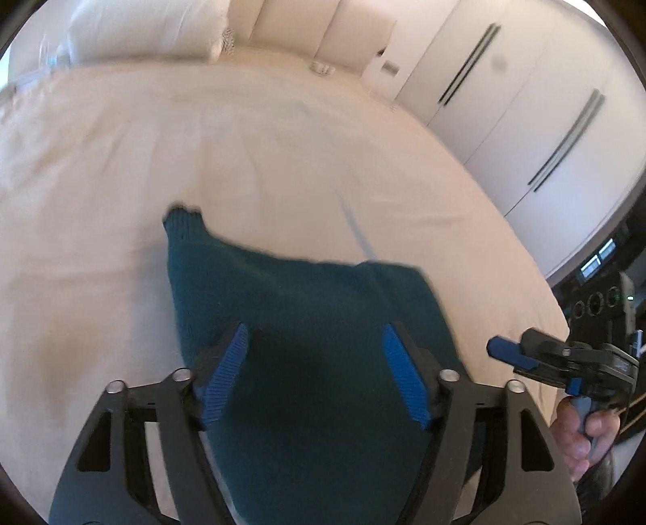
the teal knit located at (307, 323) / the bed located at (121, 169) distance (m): 0.300
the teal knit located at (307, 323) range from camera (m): 0.202
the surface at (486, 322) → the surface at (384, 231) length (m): 0.243
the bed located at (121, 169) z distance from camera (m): 0.234
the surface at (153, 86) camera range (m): 0.402
